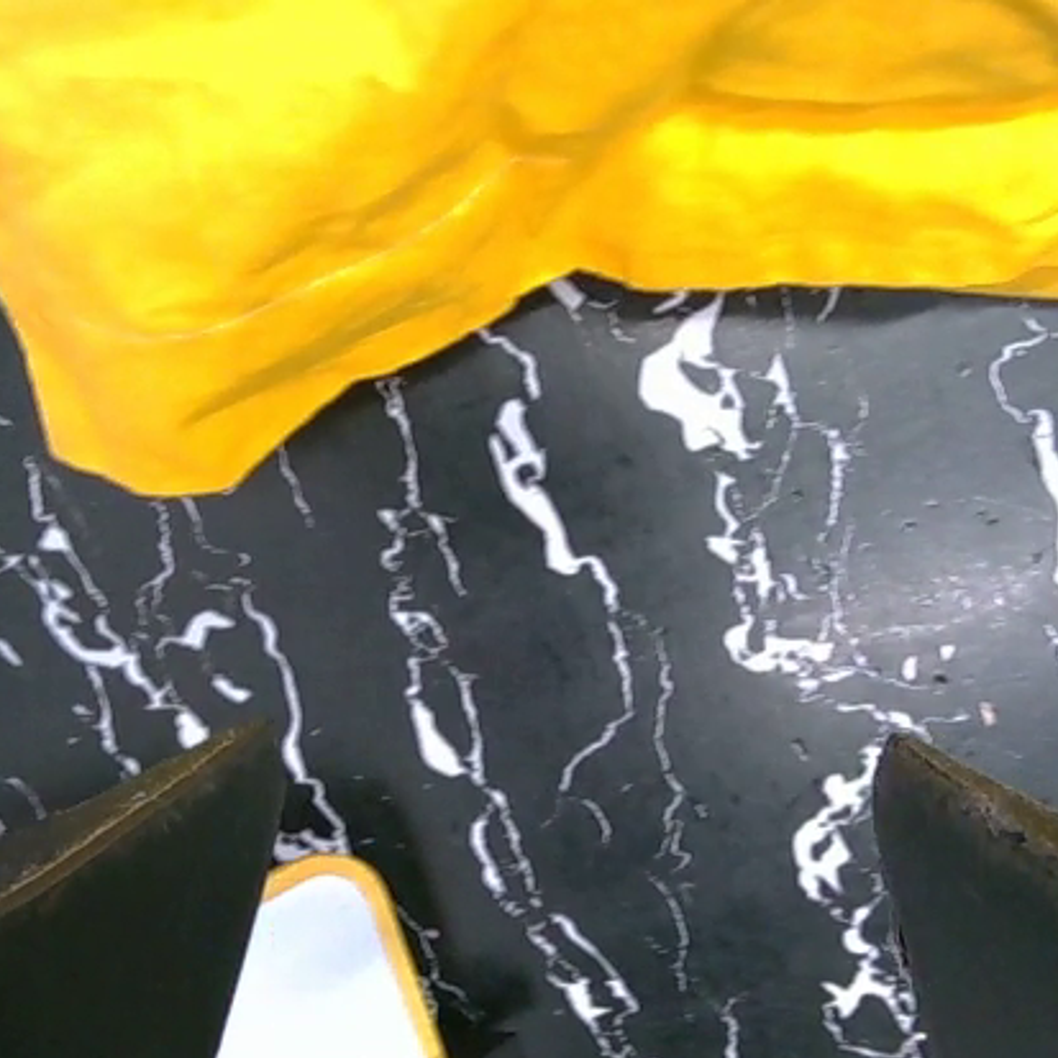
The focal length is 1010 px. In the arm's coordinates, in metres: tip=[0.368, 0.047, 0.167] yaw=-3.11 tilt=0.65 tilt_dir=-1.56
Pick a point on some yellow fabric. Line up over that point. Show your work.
Yellow fabric: at (552, 180)
Spot straight below the gripper: (575, 574)
Offset right in the image ≈ -0.004 m
Offset up in the image ≈ 0.094 m
Image right, in the arm's axes = (cos(yaw), sin(yaw)) = (cos(-3.11), sin(-3.11)) = (-1.000, -0.032)
Image up, in the arm's axes = (-sin(yaw), cos(yaw)) = (0.032, -1.000)
Move = offset right × image right + offset up × image up = -0.004 × (-1.000, -0.032) + 0.094 × (0.032, -1.000) = (0.007, -0.094) m
Goal = tip + move = (0.368, 0.047) + (0.007, -0.094) = (0.375, -0.047) m
Distance to move = √(0.007² + (-0.094)²) = 0.094 m
Lined up before the move (within 0.02 m)? 0.094 ≥ 0.02, so no
